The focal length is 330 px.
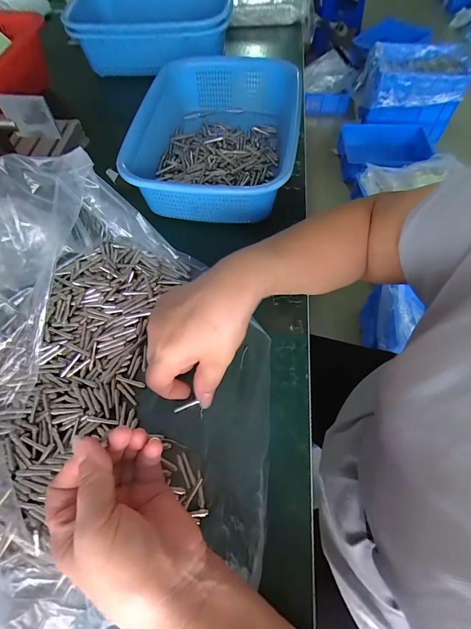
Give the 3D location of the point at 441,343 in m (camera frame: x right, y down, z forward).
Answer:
(0.149, 0.021, 0.238)

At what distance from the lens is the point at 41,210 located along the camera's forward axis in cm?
32.5

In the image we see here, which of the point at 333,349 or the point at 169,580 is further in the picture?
the point at 333,349

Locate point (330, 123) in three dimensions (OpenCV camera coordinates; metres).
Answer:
(0.629, -1.268, 2.175)

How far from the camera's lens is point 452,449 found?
0.659ft

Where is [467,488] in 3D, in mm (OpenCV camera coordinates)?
(131, 98, 185)

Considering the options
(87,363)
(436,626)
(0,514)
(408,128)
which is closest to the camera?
(436,626)

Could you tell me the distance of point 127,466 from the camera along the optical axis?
258 millimetres

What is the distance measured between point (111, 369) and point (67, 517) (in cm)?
14.0

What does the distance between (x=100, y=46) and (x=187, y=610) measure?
796 mm

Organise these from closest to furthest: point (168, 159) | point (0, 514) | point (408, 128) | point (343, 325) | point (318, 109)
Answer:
point (0, 514)
point (168, 159)
point (343, 325)
point (408, 128)
point (318, 109)

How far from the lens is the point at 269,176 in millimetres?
458

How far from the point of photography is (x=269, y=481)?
11.06 inches

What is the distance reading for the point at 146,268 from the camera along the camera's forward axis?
38.6 cm

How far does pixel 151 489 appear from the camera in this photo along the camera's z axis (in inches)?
9.88

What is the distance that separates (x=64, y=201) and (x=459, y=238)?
0.353 meters

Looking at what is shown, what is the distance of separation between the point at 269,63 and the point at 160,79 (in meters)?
0.168

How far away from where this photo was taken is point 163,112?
0.518 metres

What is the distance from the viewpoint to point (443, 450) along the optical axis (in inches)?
8.11

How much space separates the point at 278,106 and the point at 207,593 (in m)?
0.608

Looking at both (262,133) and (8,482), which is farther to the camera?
(262,133)

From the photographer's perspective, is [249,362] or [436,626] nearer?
[436,626]

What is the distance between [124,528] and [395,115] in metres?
1.951
